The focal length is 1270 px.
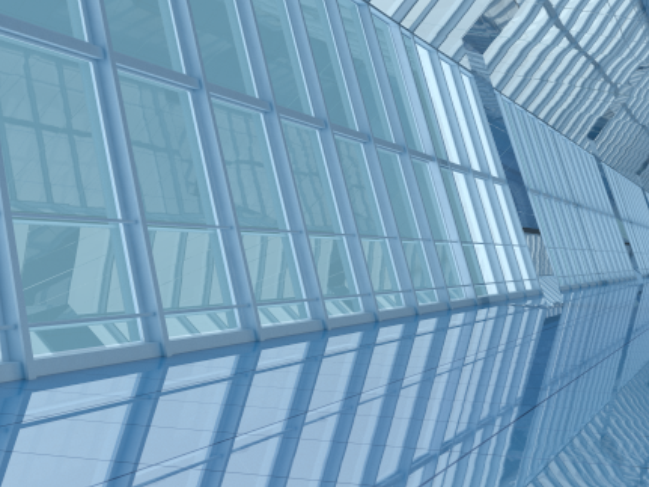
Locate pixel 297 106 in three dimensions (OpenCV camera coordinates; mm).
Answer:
(-666, -3325, 32700)

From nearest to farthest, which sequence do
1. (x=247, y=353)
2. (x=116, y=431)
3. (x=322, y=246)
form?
(x=116, y=431) → (x=247, y=353) → (x=322, y=246)

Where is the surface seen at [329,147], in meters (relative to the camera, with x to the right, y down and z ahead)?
(0.06, -1.14, 15.99)

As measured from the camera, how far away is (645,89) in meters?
24.0

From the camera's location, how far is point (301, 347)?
11.4 meters

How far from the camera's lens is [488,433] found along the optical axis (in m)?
6.55

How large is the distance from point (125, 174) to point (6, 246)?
6.94ft

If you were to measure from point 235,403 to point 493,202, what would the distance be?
49.3 ft

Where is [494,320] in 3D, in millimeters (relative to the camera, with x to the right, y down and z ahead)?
(2092, 865, 16896)

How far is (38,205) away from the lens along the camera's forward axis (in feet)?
119

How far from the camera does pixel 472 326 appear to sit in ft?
50.5

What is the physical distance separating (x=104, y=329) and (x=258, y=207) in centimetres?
557

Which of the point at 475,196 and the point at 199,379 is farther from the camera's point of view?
the point at 475,196

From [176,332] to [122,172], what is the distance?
22.2 metres

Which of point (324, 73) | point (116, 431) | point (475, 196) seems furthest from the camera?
point (324, 73)

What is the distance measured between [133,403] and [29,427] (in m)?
1.06

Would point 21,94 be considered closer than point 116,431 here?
No

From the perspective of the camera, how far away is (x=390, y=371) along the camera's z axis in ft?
31.2

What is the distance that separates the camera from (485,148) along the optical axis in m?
22.0

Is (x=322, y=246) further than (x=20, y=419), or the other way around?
(x=322, y=246)

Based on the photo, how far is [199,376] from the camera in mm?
8710

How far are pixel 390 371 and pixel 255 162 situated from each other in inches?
884

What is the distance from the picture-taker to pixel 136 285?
1008cm
